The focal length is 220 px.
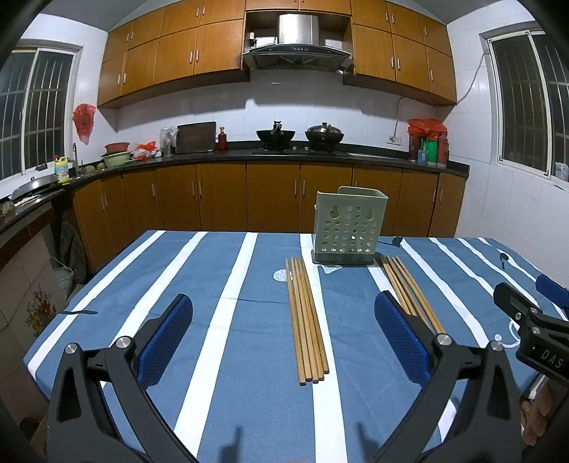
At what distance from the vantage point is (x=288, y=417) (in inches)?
6.07

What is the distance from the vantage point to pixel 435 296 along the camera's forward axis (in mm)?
313

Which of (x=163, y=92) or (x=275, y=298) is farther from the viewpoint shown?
(x=163, y=92)

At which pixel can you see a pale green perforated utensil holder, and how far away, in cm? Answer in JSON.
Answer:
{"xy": [347, 228], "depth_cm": 39.7}

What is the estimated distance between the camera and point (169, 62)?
1.289 m

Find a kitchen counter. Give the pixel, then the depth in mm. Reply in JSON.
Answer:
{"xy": [285, 157], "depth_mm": 1442}

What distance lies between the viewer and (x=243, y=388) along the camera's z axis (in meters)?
0.184

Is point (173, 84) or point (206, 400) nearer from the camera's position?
point (206, 400)

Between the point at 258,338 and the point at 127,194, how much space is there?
190.9cm

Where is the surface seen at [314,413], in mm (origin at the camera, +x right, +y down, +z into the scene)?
(30, 178, 157)

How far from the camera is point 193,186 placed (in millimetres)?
1523

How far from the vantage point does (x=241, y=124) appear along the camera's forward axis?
1868 millimetres

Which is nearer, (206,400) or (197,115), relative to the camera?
(206,400)

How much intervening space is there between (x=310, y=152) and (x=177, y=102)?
147.9cm

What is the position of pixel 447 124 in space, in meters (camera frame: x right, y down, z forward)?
(1.694, -1.102, 1.594)

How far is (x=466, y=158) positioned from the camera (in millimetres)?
1413

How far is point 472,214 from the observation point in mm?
1404

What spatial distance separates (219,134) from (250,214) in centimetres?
88.3

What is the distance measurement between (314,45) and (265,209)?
1348 millimetres
